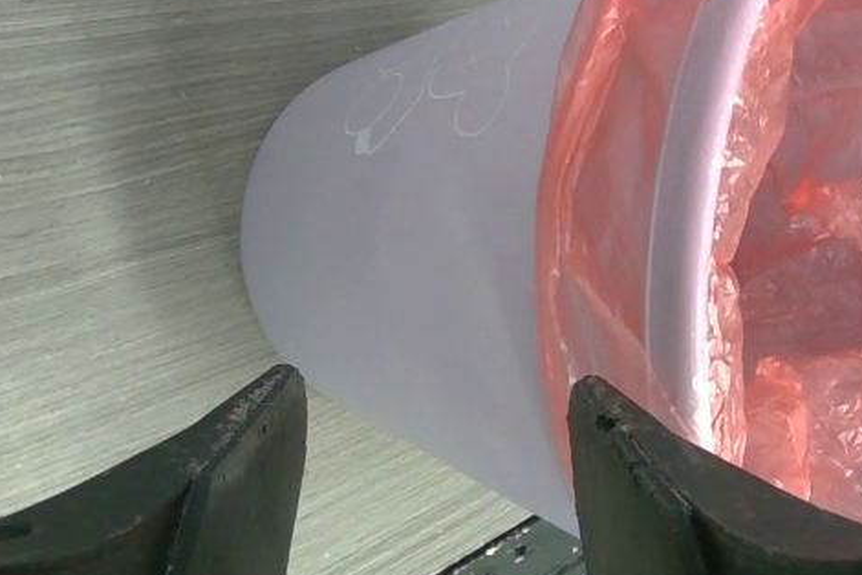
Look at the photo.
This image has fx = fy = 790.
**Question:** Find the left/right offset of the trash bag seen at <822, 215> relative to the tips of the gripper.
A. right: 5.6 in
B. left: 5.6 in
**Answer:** A. right: 5.6 in

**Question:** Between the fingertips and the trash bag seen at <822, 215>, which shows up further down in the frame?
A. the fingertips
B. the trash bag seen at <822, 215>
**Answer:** A. the fingertips

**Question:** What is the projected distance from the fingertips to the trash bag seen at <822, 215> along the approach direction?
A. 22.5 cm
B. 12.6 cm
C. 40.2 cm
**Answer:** B. 12.6 cm

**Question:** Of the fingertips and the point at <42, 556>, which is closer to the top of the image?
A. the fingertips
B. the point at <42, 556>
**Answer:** A. the fingertips

